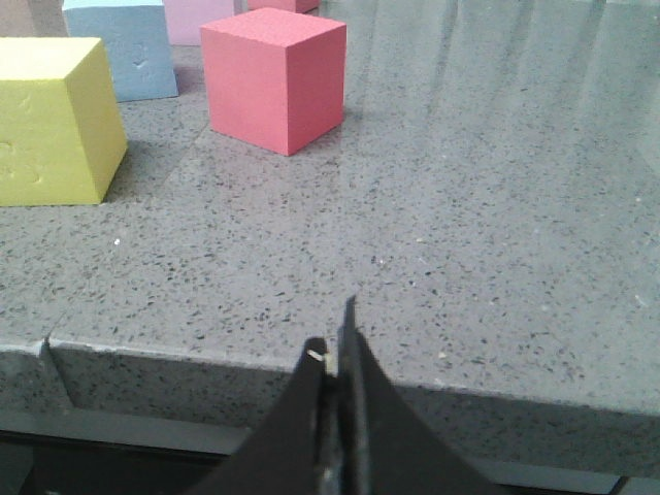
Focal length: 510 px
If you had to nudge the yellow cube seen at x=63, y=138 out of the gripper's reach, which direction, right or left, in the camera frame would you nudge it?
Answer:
left
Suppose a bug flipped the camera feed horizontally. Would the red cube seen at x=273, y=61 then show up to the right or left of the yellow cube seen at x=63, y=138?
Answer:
left
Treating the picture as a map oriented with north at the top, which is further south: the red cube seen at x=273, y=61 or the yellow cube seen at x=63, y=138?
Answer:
the yellow cube
